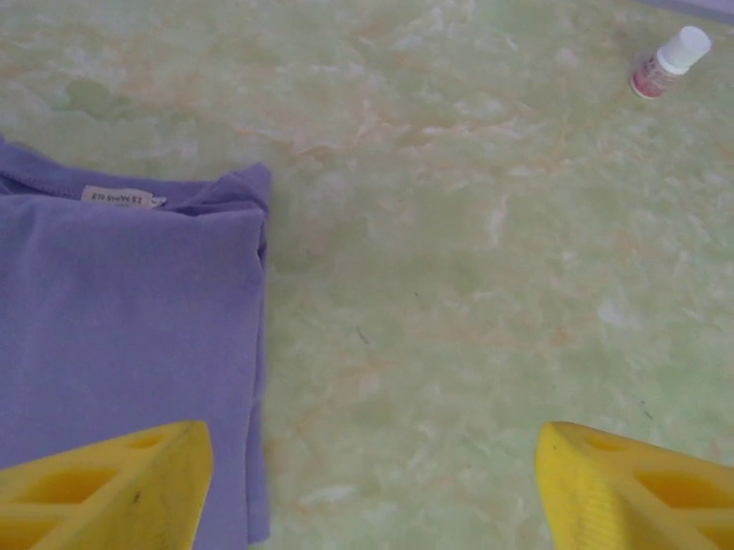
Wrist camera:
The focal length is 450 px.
1. Which is closer to where the photo was taken from, point column 196, row 300 or point column 630, row 485?
point column 630, row 485
2. how far away is point column 65, row 360 from the camera in this shot
216mm
3. Which one's nearer, point column 594, row 60 or point column 505, row 384?
point column 505, row 384
4. how far apart point column 594, row 60 and point column 196, row 300
374mm
5. In this picture, how far from the camera is point column 343, row 423?
254mm
6. Estimate how far from the lens point column 61, row 76 is.
289mm
